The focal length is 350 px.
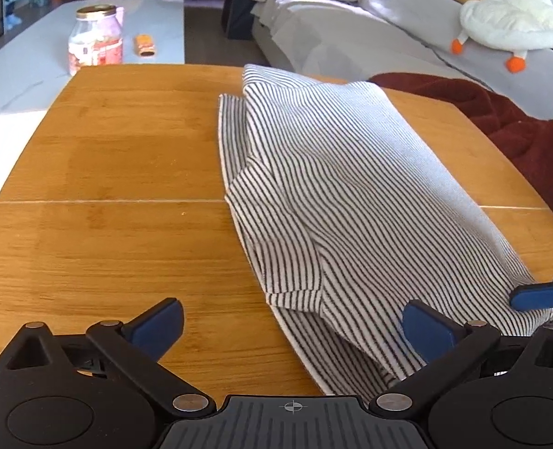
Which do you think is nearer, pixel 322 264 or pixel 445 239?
pixel 322 264

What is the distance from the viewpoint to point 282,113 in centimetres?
26.3

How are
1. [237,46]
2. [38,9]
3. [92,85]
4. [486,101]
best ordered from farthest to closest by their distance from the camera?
[38,9] > [237,46] > [486,101] > [92,85]

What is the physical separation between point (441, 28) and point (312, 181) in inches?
59.33

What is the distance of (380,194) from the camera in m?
0.226

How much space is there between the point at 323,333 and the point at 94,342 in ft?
0.366

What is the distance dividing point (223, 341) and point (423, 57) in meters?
1.315

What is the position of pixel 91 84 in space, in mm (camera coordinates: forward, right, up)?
(334, -214, 159)

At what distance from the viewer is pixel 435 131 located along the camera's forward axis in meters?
0.414

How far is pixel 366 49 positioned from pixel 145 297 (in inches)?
41.88

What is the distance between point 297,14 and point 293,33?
115 millimetres

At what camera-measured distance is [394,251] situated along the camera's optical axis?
0.192 meters

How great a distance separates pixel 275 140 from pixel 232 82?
187mm

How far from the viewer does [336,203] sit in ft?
0.712

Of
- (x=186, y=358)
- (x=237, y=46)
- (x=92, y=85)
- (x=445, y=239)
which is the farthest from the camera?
(x=237, y=46)

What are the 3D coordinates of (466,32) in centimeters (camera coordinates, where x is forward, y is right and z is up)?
(105.9, 74.2, 75.7)

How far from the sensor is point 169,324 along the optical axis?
12.5 centimetres

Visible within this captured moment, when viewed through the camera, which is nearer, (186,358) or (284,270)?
(186,358)

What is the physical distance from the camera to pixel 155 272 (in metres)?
0.189

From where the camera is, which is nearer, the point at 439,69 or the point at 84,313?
the point at 84,313

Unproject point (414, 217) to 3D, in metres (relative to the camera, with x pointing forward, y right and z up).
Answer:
(0.216, 0.091, 0.005)

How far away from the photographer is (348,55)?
0.919 metres

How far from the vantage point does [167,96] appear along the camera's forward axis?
0.337 meters
